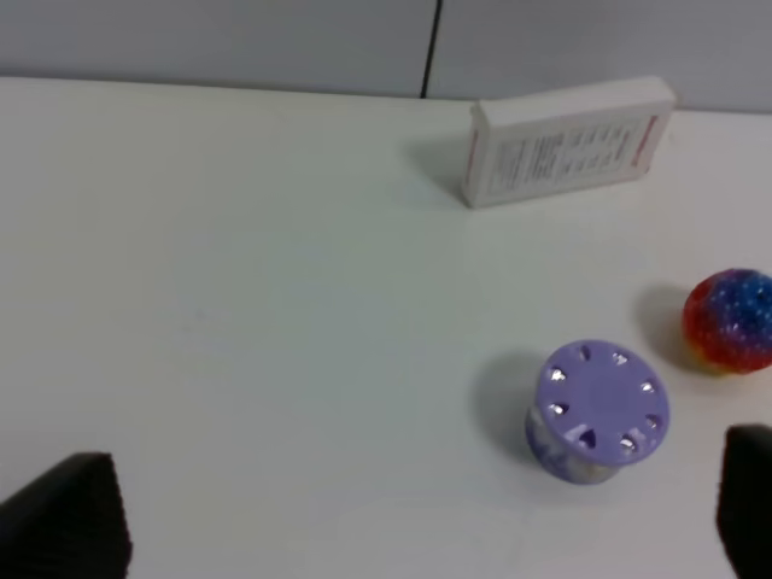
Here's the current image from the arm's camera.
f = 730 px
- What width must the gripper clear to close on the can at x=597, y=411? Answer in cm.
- 8.2 centimetres or so.
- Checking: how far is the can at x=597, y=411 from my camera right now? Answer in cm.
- Approximately 39.5 centimetres.
